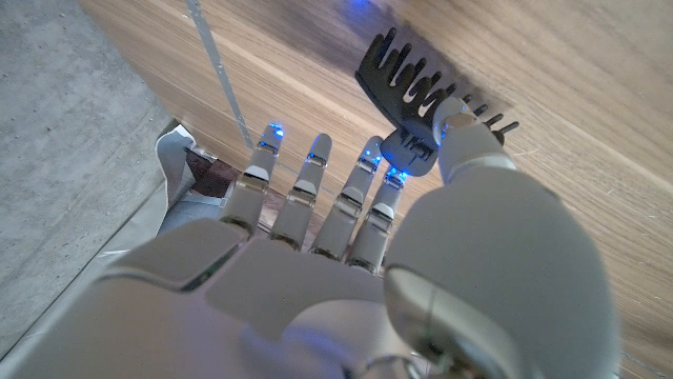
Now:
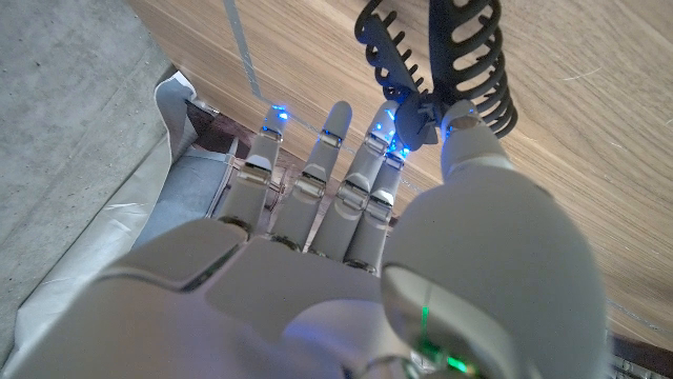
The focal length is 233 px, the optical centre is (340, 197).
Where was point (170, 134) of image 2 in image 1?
[168, 181]
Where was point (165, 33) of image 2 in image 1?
[168, 95]
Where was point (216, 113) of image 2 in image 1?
[213, 159]
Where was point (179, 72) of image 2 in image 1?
[180, 125]
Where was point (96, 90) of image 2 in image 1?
[100, 146]
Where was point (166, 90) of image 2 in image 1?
[167, 141]
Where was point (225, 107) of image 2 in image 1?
[222, 155]
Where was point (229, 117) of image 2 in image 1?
[226, 163]
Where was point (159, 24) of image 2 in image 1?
[163, 89]
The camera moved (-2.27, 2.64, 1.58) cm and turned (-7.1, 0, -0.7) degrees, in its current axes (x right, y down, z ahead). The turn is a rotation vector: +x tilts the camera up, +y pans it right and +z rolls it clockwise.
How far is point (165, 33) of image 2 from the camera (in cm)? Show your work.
Match in image 1: (168, 95)
Lens distortion: small, but non-square pixels can throw off triangulation
Estimated depth ~ 41.2 cm
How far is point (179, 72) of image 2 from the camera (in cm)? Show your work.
Match in image 1: (180, 125)
Lens distortion: small, but non-square pixels can throw off triangulation
Estimated depth ~ 53.5 cm
